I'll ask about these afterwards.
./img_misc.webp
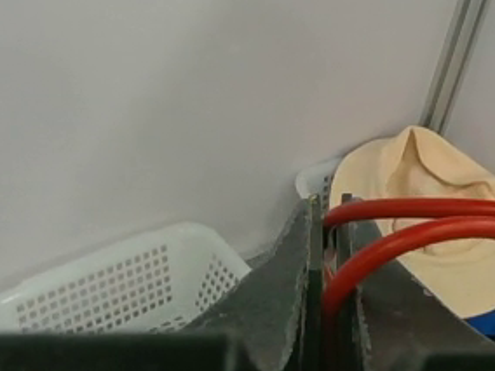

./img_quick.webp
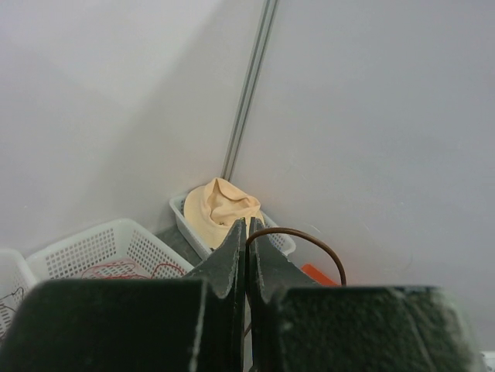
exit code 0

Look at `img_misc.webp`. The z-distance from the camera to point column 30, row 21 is 57.0 centimetres.
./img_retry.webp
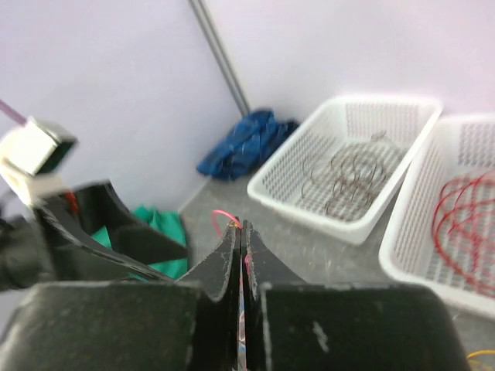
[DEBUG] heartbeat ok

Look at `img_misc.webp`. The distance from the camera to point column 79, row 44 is 60.5 centimetres.
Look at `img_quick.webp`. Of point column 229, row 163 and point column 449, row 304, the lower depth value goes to point column 449, row 304.
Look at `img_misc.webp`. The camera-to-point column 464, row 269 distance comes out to 74.7 centimetres.
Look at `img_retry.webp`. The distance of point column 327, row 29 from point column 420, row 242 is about 45.9 centimetres.
